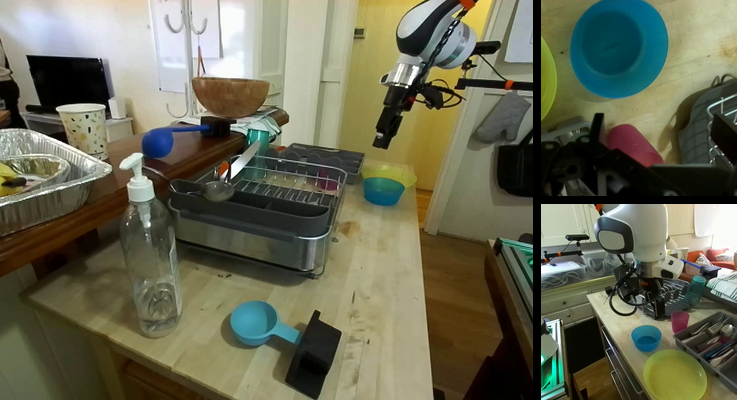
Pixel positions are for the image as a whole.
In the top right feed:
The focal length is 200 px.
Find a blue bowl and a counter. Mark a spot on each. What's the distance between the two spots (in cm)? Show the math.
Blue bowl: pixel (619, 49), depth ~ 27.9 cm
Counter: pixel (702, 32), depth ~ 30.5 cm
Difference in the image plane ~ 13.1 cm
Depth difference = 30.5 - 27.9 = 2.6 cm
Distance = sqrt(difference in the image plane**2 + depth difference**2) = sqrt(13.1**2 + 2.6**2) = 13.4 cm
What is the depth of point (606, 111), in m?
0.320
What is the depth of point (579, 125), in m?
0.267
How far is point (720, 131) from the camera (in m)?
0.146
